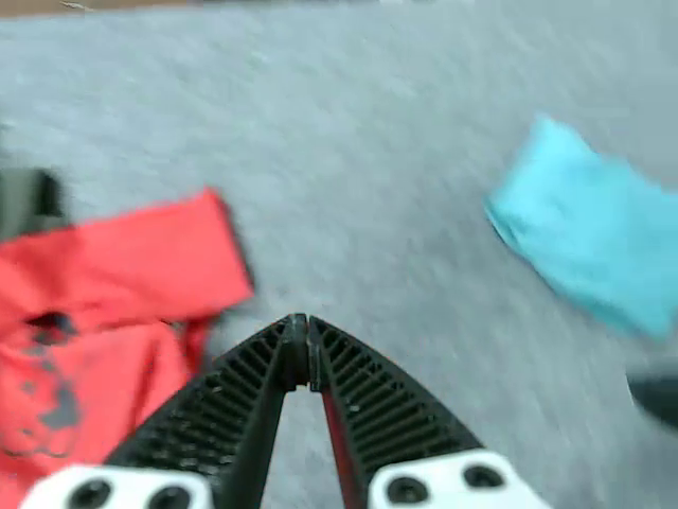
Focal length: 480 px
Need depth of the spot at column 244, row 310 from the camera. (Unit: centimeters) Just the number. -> 36
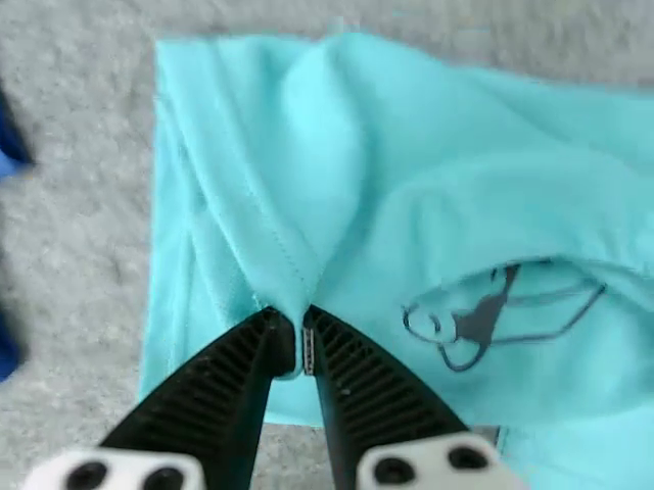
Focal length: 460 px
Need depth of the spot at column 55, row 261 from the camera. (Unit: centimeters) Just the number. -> 20
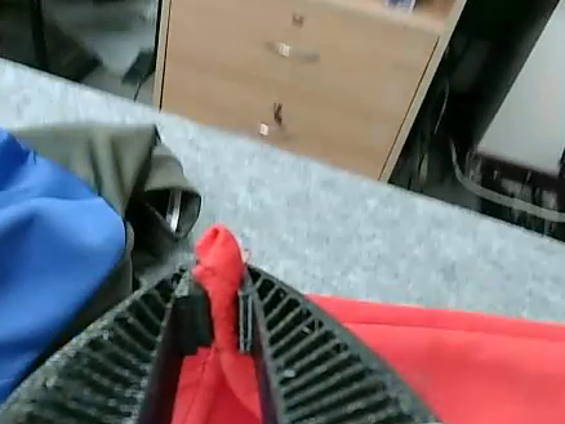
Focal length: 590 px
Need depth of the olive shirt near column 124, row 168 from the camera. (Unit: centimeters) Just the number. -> 35
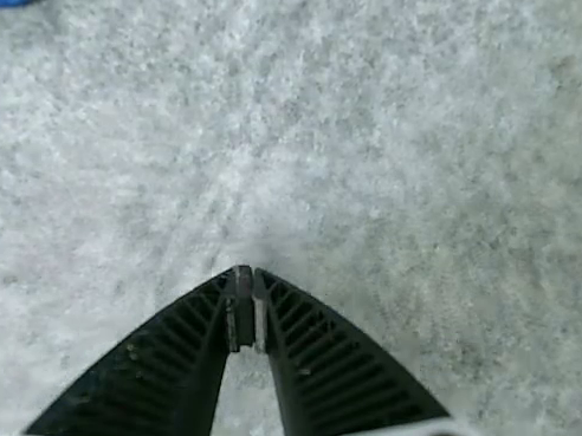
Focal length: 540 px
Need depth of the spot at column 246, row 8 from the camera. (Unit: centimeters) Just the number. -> 12
